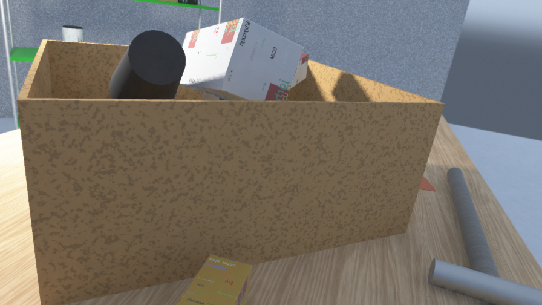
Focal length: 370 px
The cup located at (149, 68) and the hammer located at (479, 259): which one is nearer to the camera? The cup.
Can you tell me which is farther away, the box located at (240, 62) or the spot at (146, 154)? The box located at (240, 62).
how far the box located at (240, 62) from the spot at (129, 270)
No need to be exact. 21 centimetres.
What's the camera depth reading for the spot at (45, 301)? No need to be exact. 29 centimetres.
